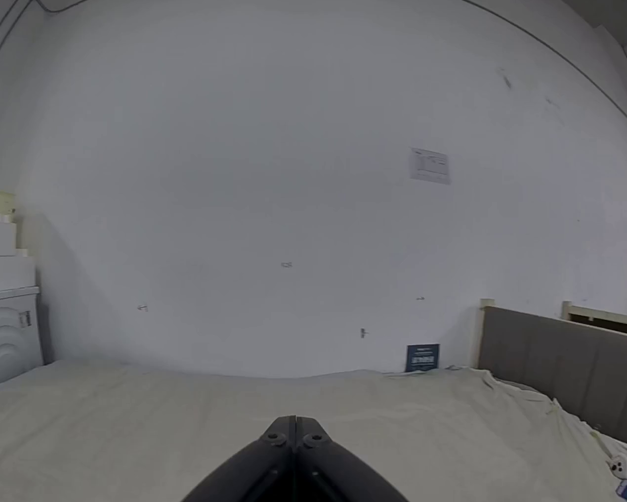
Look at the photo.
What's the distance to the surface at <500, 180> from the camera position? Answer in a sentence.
The surface at <500, 180> sits about 1.32 metres away.
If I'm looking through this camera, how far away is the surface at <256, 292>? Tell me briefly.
Maybe 1.13 metres.
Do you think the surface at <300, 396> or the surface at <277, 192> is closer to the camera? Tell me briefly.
The surface at <300, 396>.
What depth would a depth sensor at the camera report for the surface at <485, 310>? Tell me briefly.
Roughly 1.14 metres.
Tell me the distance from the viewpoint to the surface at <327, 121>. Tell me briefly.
Looks like 1.22 metres.
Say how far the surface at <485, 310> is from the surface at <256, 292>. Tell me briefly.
Close to 1.05 metres.
